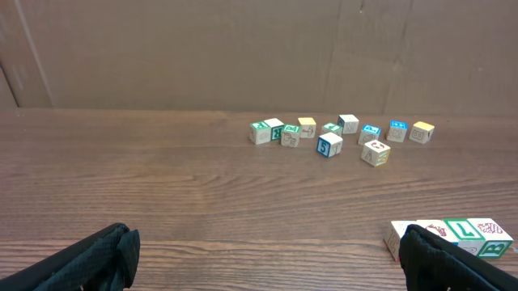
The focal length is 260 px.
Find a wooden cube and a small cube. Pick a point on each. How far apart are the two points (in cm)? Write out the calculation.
Wooden cube: pixel (376, 149), depth ≈ 42.9 cm
Small cube: pixel (329, 142), depth ≈ 44.6 cm
Offset across the image ≈ 7.4 cm
Depth offset = 44.6 - 42.9 = 1.7 cm
Distance = sqrt(offset across the image^2 + depth offset^2) = sqrt(7.4^2 + 1.7^2) = 7.6 cm
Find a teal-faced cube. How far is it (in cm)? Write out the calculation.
Position in the image: (290, 132)
Opposite edges: (290, 124), (290, 146)
Size in the image = 146 - 124 = 22 px
True size ≈ 4.0 cm
Distance from the camera = focal length * true size / size in the image = 260 * 4.0 / 22 = 47.3 cm
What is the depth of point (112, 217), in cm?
32.5
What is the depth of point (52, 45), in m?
0.576
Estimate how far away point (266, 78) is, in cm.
60.1
